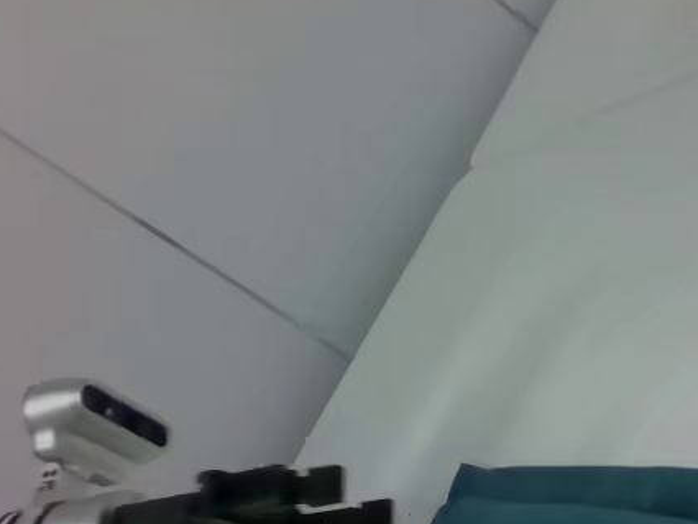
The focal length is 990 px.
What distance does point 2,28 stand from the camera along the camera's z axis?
0.926 m

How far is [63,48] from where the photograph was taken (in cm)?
94.3

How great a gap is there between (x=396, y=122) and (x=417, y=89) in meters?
0.042

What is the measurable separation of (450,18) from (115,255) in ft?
1.380

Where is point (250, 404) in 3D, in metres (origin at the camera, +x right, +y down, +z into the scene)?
(-0.099, 0.144, 1.006)

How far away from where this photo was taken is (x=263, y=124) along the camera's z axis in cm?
100.0

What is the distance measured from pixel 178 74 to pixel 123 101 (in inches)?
2.24

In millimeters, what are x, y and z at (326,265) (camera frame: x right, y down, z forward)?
(-24, 3, 1023)

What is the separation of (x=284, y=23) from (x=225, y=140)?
0.130 metres

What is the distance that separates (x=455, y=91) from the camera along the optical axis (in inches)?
41.71

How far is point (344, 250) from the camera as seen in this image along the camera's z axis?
1.029 meters

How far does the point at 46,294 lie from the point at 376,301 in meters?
0.322

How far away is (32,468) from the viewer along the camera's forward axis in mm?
937

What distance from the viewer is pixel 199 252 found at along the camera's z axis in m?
0.984

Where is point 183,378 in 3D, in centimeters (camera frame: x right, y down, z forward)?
(-16.2, 11.4, 98.3)

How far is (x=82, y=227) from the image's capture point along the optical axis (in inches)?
37.51

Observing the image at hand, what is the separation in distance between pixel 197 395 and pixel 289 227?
0.190 m

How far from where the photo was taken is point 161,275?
0.974 m
